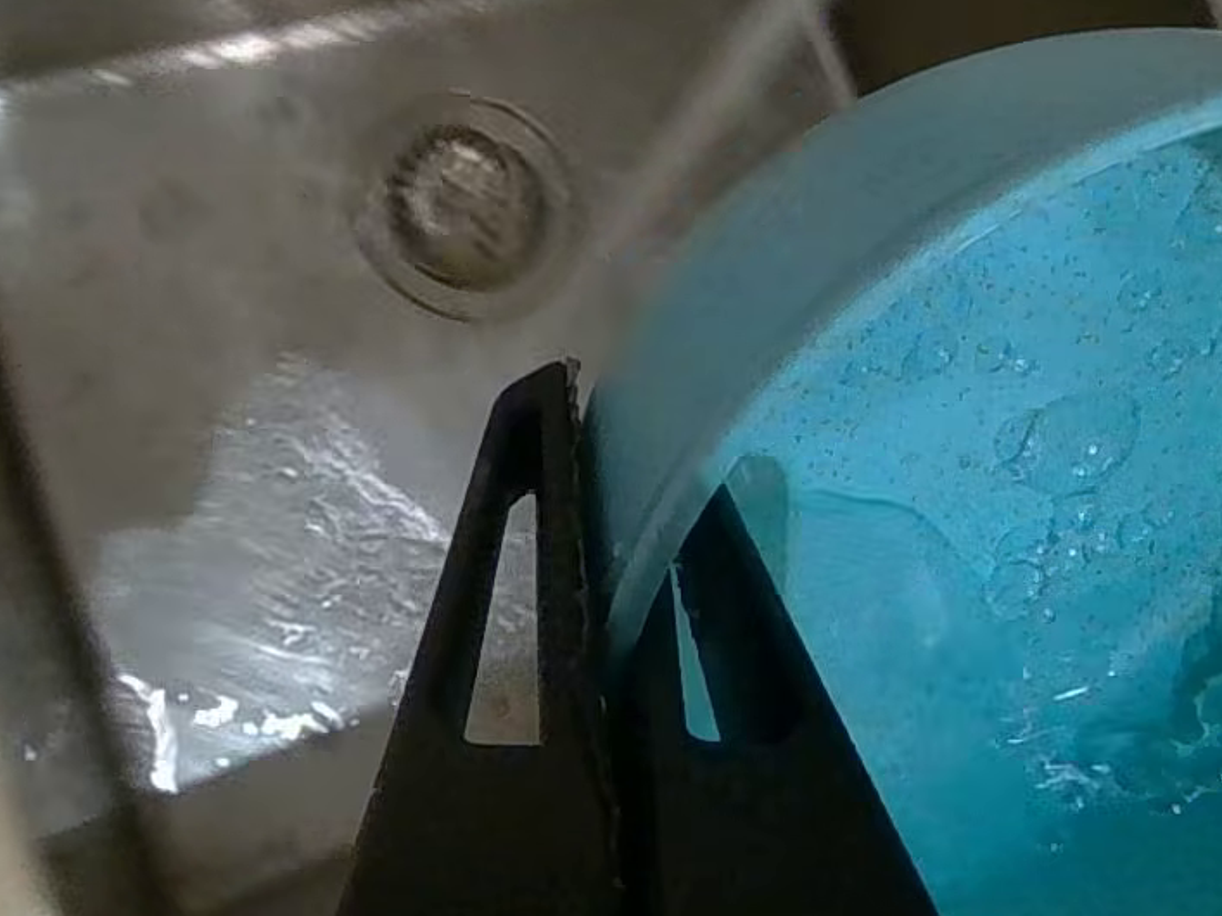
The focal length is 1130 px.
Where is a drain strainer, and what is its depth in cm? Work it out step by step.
Location: (465, 220)
Opposite edges: (439, 311), (503, 105)
Size in pixels = √((503 − 439)² + (311 − 105)²) = 216 px
Physical size ≈ 11.6 cm
Distance from the camera = focal length × physical size / size in pixels = 1130 × 11.6 / 216 = 60.7 cm
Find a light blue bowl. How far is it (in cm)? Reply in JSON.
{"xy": [1103, 349], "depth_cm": 14.8}
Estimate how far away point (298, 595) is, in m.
0.525
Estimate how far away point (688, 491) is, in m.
0.093
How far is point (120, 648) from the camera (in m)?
0.500
